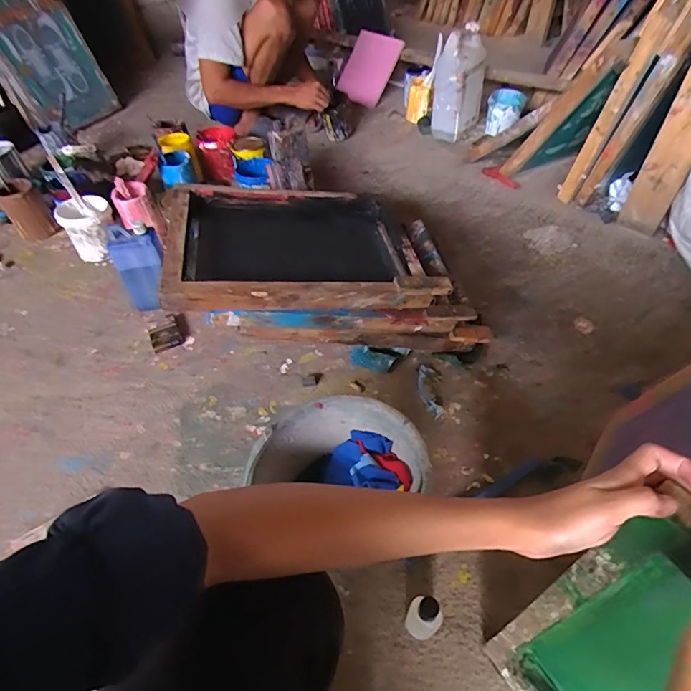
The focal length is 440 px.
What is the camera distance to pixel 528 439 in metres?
0.79

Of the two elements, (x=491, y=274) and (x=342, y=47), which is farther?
(x=342, y=47)

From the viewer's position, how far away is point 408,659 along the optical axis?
58.1 cm

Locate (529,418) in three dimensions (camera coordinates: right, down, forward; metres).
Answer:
(0.340, 0.134, 0.815)

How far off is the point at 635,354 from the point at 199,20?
1617mm

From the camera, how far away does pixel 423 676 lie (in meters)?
0.57

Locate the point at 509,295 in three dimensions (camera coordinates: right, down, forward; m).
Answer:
(0.389, -0.118, 1.048)

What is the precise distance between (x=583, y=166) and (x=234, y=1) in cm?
132.9

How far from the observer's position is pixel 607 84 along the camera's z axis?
109.9cm

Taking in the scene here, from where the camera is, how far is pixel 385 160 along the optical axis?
146.6 cm

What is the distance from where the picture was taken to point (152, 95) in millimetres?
2050

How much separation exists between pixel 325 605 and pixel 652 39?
125.0 centimetres

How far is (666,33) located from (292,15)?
3.385 feet

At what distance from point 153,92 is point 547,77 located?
167.8 centimetres

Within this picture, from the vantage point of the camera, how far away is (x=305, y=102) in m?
1.47

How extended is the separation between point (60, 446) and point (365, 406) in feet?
1.95

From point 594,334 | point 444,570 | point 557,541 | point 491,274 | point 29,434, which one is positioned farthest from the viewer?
point 491,274

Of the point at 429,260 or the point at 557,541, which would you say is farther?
the point at 429,260

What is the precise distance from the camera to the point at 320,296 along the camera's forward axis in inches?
29.32

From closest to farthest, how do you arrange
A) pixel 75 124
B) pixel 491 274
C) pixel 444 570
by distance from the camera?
pixel 444 570 → pixel 491 274 → pixel 75 124

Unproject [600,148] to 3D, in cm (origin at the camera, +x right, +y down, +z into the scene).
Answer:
(66.5, -51.3, 115.2)

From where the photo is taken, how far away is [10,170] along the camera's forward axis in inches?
59.52

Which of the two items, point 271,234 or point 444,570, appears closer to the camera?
point 444,570
